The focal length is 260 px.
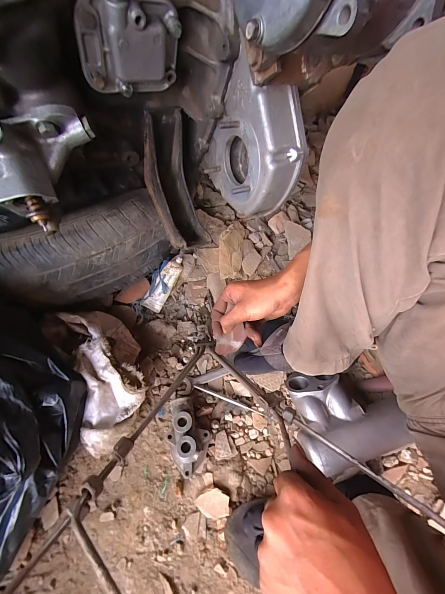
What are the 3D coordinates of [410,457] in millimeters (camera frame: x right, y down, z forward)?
(345, 294, 478)

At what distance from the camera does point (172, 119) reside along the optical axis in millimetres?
404

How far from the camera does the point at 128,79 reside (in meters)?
0.312

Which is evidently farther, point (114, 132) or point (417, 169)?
point (114, 132)

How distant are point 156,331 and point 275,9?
484mm

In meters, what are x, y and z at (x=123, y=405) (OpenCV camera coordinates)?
(-0.173, 0.191, 0.458)

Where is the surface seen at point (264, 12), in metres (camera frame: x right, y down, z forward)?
(0.033, -0.224, 0.206)

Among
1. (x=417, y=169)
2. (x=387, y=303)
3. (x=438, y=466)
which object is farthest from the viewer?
(x=438, y=466)

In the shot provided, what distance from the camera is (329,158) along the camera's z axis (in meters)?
0.177

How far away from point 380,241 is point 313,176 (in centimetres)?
70.3

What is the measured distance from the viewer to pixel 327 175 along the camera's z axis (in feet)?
0.599

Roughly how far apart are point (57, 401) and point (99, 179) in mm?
375

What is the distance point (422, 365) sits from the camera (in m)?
0.288

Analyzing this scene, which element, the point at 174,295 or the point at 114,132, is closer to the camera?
the point at 114,132

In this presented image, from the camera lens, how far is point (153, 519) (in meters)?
0.418

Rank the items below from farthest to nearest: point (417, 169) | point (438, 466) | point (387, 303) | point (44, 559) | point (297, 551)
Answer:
point (44, 559)
point (438, 466)
point (387, 303)
point (297, 551)
point (417, 169)

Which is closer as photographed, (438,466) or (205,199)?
(438,466)

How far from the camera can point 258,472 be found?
0.462m

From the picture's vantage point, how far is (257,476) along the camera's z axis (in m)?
0.460

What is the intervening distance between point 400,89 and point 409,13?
0.609 ft

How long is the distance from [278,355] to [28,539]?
1.564 ft

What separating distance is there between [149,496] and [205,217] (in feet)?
1.860

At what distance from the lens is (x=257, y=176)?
36.2 cm
